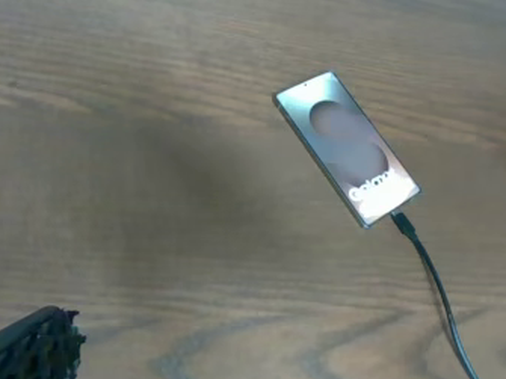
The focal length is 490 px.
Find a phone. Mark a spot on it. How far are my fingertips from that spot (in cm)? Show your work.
Where the fingertips would meet: at (305, 337), depth ≈ 9.5 cm
Phone: at (348, 148), depth ≈ 48.9 cm
Forward = object depth - fingertip depth = 48.9 - 9.5 = 39.4 cm
Right of the fingertips ≈ 3.8 cm
Down from the fingertips ≈ -4.9 cm
Distance = √(forward² + right² + down²) = √(39.4² + 3.8² + (-4.9)²) = 39.9 cm
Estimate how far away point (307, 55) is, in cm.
53.9
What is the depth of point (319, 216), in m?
0.46
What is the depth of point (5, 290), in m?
0.35
